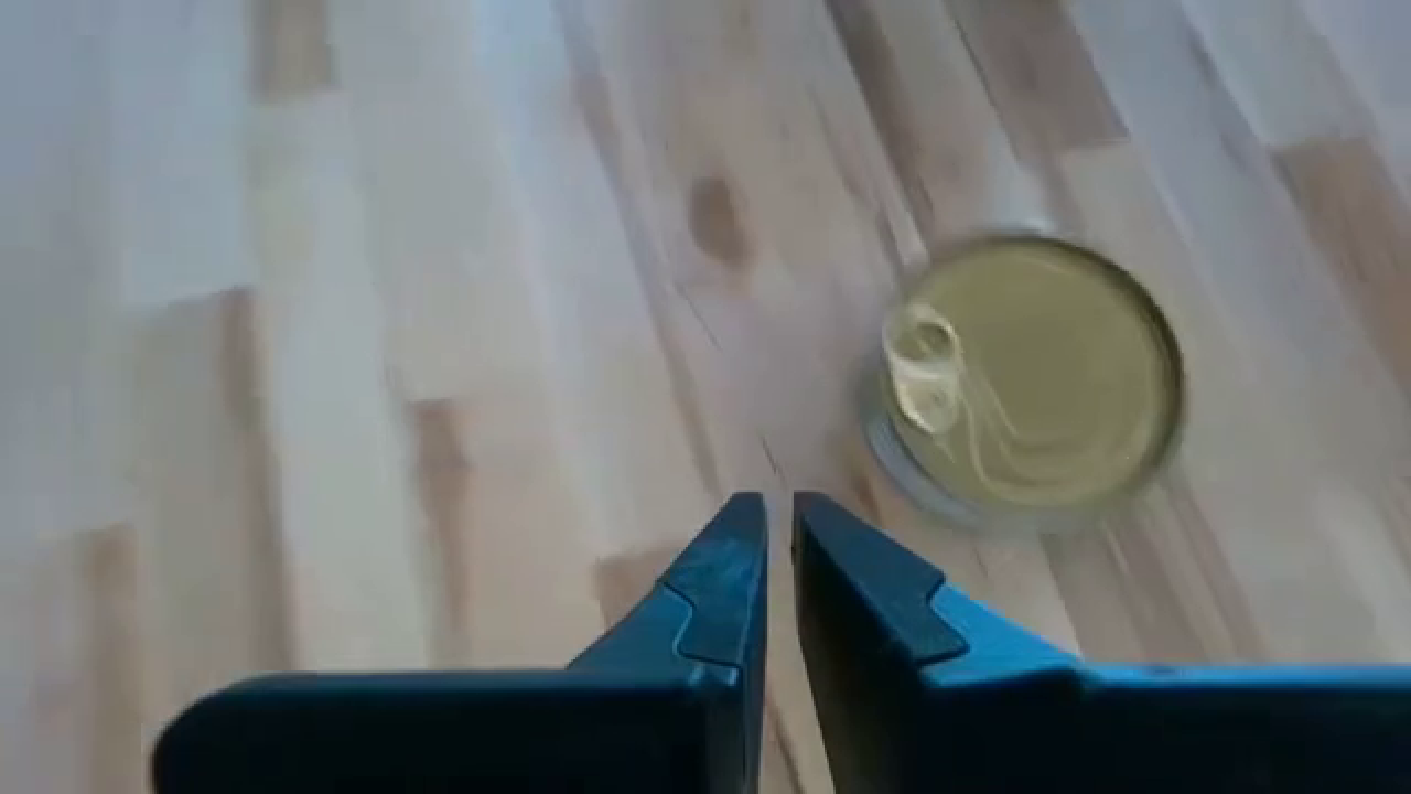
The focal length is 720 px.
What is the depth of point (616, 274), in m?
0.24
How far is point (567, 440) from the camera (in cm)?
22.4
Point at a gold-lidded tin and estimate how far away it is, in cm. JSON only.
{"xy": [1026, 384], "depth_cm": 23.1}
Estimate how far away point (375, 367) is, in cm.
22.9
